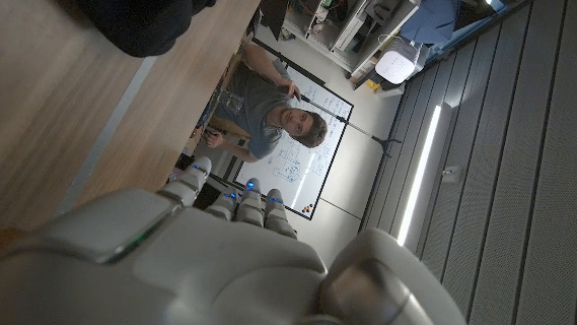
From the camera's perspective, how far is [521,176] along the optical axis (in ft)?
4.038

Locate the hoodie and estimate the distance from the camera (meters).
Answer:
[137, 11], 0.158 meters

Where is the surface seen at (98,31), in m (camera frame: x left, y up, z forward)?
(0.141, 0.090, 0.176)

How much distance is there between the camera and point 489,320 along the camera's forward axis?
108.0 centimetres

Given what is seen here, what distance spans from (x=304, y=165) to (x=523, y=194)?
144.5cm

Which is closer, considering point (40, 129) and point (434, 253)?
point (40, 129)

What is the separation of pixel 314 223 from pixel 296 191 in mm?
469

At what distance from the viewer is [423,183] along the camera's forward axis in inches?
68.85

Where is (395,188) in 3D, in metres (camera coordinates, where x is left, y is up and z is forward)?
(-1.057, -0.238, 2.163)

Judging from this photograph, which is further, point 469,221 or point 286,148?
point 286,148

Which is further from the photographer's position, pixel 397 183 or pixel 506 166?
pixel 397 183

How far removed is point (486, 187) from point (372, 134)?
131.4 cm

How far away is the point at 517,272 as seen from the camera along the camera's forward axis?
1.065 meters

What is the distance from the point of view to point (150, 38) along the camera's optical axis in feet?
0.562

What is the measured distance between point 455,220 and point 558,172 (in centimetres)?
54.3

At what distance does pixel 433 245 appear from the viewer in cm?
152.6

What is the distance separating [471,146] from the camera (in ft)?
5.218

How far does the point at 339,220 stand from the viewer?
2331mm
